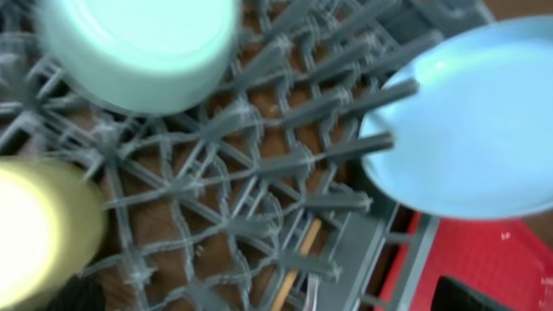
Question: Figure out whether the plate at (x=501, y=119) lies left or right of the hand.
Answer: Right, no doubt.

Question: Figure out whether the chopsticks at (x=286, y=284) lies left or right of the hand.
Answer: Right, no doubt.

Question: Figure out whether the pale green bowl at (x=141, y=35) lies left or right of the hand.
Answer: Left, no doubt.

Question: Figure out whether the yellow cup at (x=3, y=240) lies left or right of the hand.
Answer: Left, no doubt.

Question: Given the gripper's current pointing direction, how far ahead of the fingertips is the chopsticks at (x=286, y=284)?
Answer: 133mm ahead.

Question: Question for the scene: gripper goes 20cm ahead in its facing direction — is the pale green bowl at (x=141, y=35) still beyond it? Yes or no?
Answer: No

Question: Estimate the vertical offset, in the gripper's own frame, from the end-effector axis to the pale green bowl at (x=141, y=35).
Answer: You'd move 59mm up.

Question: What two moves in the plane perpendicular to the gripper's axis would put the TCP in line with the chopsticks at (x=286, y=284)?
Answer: It's 14mm right and 125mm down in the gripper's frame.

